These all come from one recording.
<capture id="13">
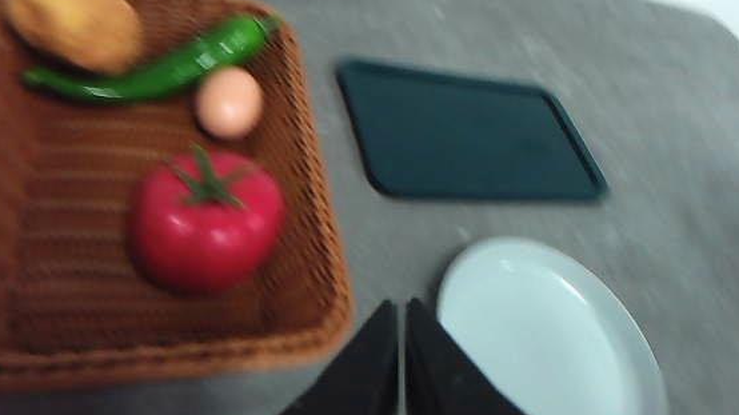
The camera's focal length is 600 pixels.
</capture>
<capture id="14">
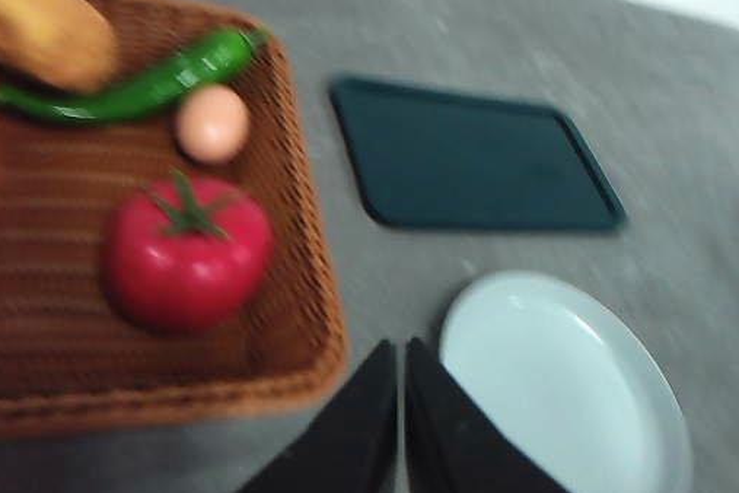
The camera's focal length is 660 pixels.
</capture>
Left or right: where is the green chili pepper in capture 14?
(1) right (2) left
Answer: 2
